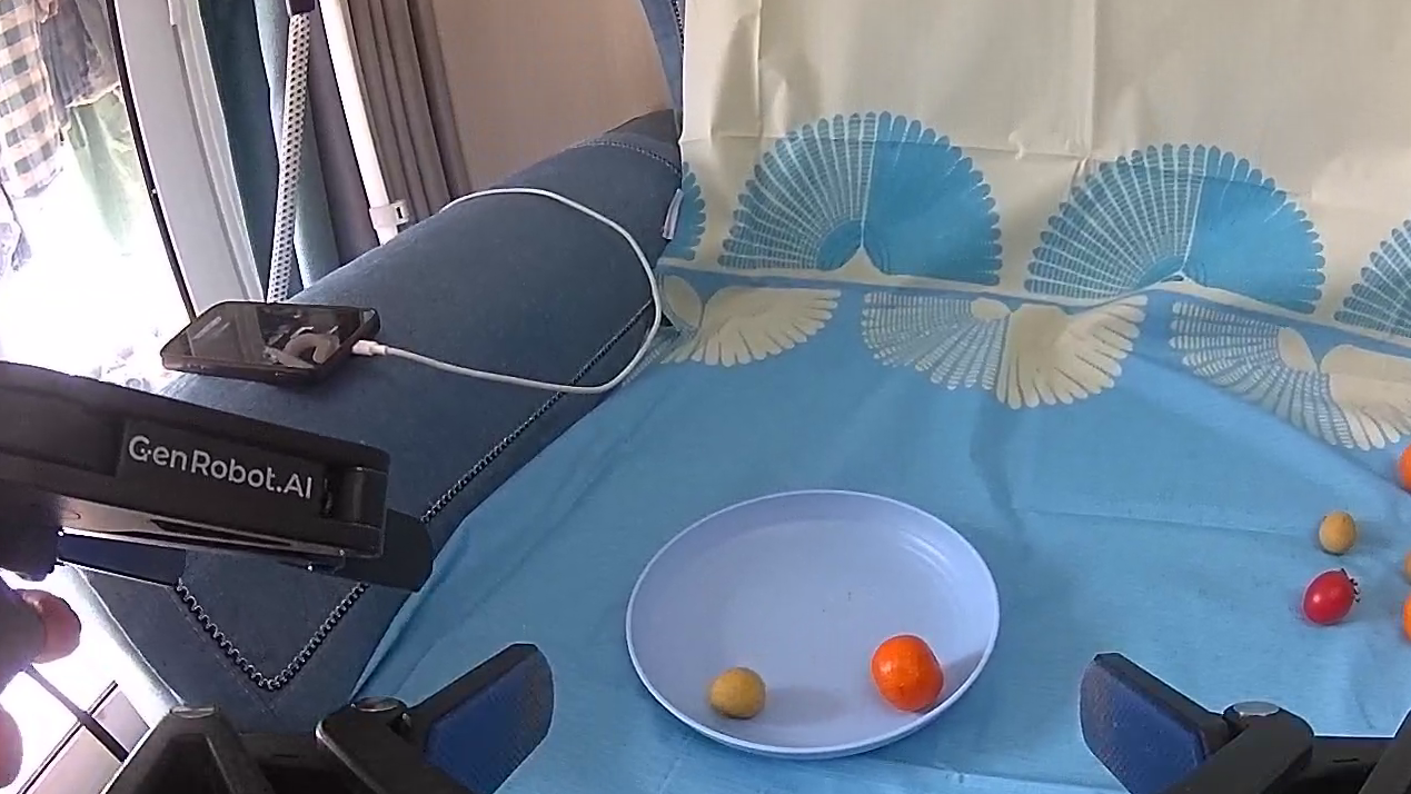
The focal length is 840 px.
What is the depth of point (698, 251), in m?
0.751
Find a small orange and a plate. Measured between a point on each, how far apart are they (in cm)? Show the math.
Small orange: pixel (906, 672), depth: about 37.6 cm
Plate: pixel (815, 561), depth: about 48.0 cm
Gap in the image plane: about 5.8 cm
Depth gap = 48.0 - 37.6 = 10.4 cm
Straight-line distance = sqrt(gap in the image plane^2 + depth gap^2) = sqrt(5.8^2 + 10.4^2) = 11.9 cm
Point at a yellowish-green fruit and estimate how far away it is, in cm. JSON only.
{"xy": [737, 693], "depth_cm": 38.3}
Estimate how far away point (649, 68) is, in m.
0.935
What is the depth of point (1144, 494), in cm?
51.2
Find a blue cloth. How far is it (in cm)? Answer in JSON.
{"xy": [1104, 516], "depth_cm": 49.9}
